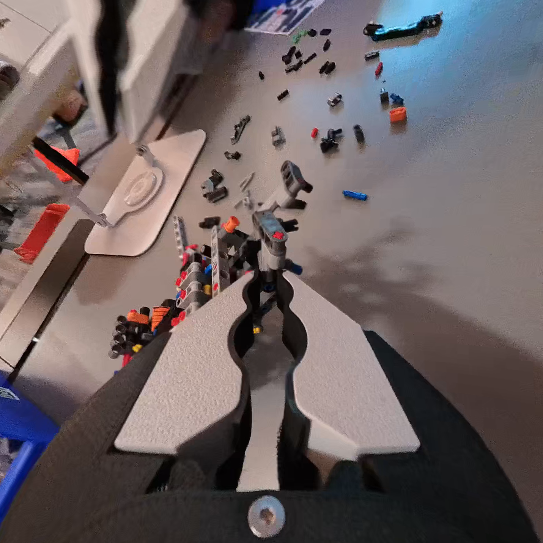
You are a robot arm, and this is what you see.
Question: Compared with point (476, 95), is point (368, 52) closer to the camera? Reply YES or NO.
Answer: NO.

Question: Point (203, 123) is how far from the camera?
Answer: Approximately 51.5 cm.

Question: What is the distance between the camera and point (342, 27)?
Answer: Approximately 45.7 cm.

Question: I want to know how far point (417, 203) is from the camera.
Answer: Approximately 25.9 cm.

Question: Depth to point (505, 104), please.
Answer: Approximately 27.0 cm.

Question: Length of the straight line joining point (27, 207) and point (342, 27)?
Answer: Approximately 383.7 cm.

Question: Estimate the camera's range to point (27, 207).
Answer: Approximately 324.0 cm.

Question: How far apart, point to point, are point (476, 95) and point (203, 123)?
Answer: Approximately 37.5 cm.

